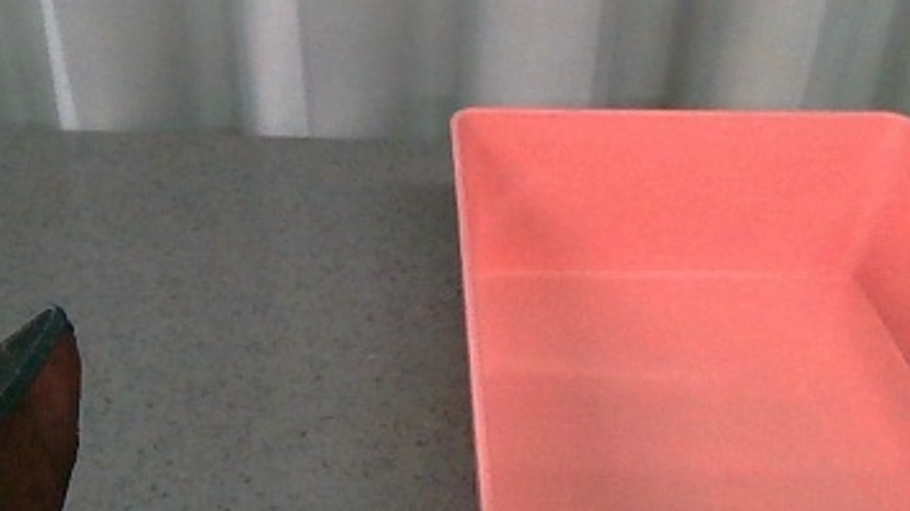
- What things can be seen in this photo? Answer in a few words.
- A pink bin, a speckled grey surface, a pale curtain-like backdrop, and a dark brown and green object at the left edge, possibly part of the gripper.
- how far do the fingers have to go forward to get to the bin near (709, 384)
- 296 millimeters
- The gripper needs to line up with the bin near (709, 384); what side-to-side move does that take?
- right by 145 millimeters
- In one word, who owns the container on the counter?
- Unknown
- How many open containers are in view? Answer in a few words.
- Just one.
